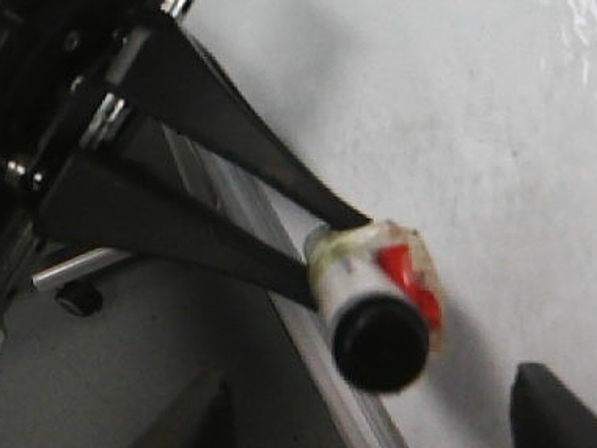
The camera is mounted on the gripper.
### From this vantage point, how far off is the spot at pixel (135, 110)? Answer in centimeters. A rough figure will do. Just the number.
20

### If I'm looking through this camera, how far away is the spot at pixel (365, 148)? Answer in centimeters. A rough figure will do. Just the number.
28

### If I'm looking through this camera, how far away is the spot at pixel (143, 76)? Answer in centimeters. A rough figure will do. Just the number.
18

### how much further is the spot at pixel (278, 54) than the spot at pixel (574, 102) from the cam
Answer in centimeters. A rough figure will do. Just the number.
11

### So how much further back is the spot at pixel (351, 35) than the spot at pixel (550, 411), then? Answer in centimeters. A rough figure will do. Just the number.
20

### What's the 3D distance the spot at pixel (365, 148) to the spot at pixel (351, 35)? Answer in centimeters. A rough figure will do. Just the number.
5

